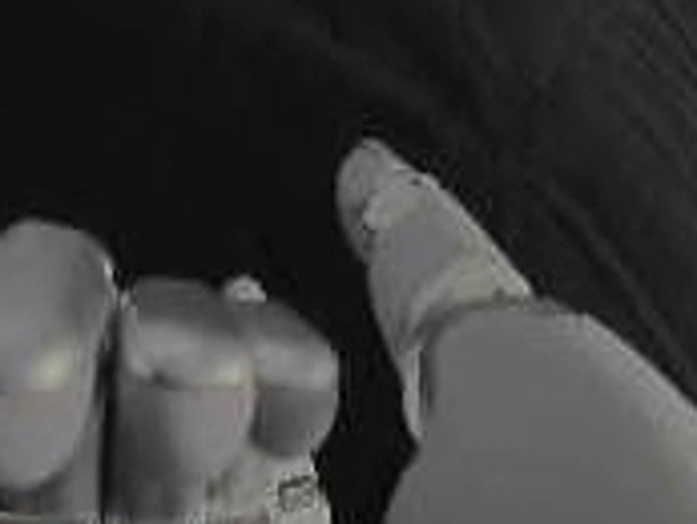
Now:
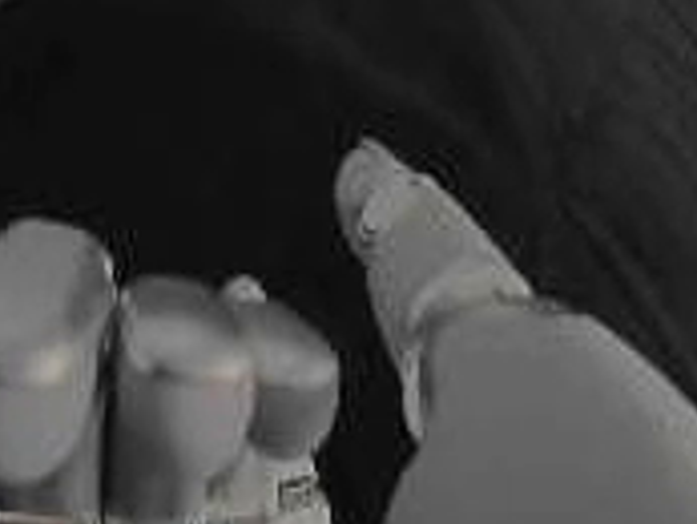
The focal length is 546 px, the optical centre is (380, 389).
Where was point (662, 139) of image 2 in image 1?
[628, 105]
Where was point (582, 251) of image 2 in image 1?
[547, 219]
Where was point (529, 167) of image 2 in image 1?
[492, 137]
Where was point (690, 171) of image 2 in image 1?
[657, 137]
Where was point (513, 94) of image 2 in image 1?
[475, 65]
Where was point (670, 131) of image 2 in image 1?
[636, 97]
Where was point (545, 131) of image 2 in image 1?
[508, 100]
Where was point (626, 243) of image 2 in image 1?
[592, 210]
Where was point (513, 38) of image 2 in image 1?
[475, 8]
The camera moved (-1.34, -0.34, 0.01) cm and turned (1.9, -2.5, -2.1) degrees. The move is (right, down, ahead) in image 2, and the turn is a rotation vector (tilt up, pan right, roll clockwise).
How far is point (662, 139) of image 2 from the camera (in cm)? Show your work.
Match in image 1: (628, 105)
Lens distortion: too large to triangulate
Depth by eye ≈ 124.1 cm
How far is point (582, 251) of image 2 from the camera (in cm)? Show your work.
Match in image 1: (547, 219)
Lens distortion: too large to triangulate
Depth by eye ≈ 93.2 cm
